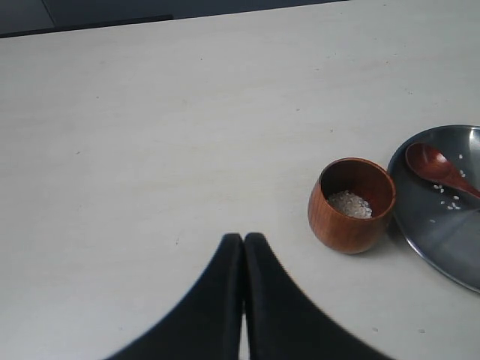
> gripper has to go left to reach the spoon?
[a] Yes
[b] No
b
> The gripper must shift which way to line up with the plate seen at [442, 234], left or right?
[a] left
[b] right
b
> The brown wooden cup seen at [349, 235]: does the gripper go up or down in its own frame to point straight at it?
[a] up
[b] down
b
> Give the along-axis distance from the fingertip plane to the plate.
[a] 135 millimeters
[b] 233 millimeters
b
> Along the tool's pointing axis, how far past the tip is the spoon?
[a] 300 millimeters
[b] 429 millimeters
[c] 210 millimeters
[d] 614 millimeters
a
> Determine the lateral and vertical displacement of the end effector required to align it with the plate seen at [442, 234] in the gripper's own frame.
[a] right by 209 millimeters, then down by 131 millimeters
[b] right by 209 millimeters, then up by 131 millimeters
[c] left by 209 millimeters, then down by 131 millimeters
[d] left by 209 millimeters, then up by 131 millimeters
a
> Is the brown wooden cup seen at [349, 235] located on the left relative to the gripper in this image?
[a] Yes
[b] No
b
